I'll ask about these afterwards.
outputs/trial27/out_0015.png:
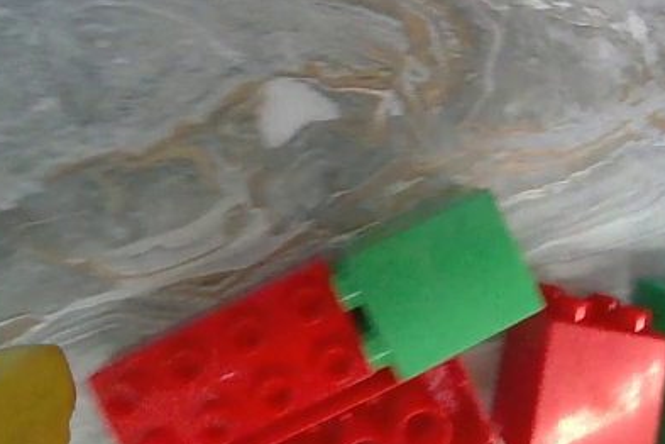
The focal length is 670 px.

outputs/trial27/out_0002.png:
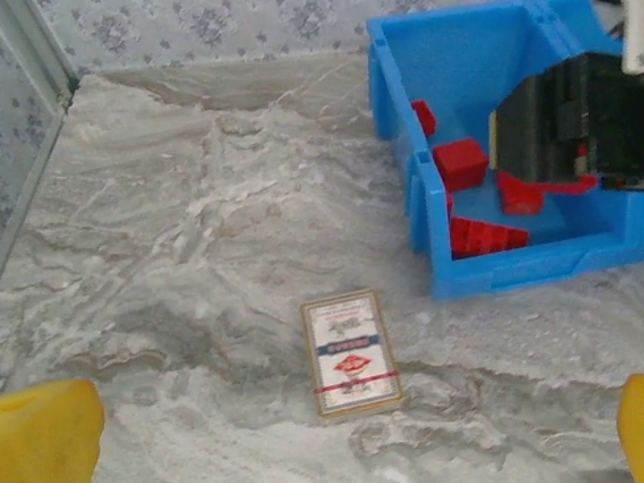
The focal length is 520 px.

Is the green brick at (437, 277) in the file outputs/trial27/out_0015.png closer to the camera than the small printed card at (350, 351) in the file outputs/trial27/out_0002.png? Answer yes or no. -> Yes
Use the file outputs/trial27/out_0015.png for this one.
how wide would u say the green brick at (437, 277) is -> 4.3 cm
